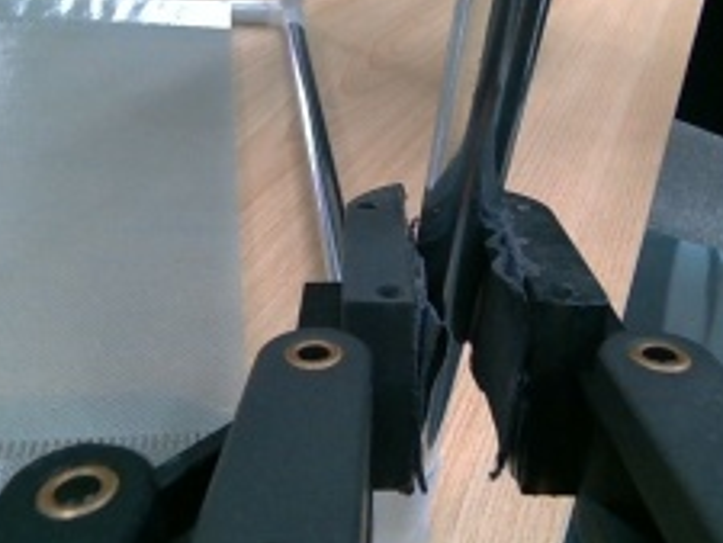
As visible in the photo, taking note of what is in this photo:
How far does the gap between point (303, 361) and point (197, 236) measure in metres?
0.149

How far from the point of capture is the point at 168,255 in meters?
0.206

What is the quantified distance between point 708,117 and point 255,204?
1243 millimetres

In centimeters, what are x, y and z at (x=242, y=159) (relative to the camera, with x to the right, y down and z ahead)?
(-4.2, -4.0, 24.8)

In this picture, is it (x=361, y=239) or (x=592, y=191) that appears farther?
(x=592, y=191)

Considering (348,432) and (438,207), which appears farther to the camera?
(438,207)

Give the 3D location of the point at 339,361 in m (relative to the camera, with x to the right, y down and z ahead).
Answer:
(-0.002, 0.009, 0.073)

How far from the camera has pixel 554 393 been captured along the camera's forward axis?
0.079 m

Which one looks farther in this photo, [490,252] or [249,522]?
[490,252]

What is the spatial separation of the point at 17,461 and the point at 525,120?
0.745 ft

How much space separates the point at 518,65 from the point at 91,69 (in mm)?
248

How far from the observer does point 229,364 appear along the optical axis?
0.587 ft

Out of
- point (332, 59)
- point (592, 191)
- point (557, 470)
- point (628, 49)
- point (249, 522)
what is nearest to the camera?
point (249, 522)

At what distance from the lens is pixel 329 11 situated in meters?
0.356

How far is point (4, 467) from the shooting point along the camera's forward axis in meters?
0.151

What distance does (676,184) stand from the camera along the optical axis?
4.677 ft

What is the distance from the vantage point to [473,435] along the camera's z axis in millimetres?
171

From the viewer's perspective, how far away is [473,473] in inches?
6.41

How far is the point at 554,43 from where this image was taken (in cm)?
36.0

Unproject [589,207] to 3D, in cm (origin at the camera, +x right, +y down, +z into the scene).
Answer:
(8.2, -2.3, 25.0)

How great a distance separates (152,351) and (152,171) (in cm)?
8.1

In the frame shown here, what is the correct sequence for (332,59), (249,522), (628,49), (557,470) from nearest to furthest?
(249,522)
(557,470)
(332,59)
(628,49)

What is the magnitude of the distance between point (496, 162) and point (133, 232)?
15.1 centimetres
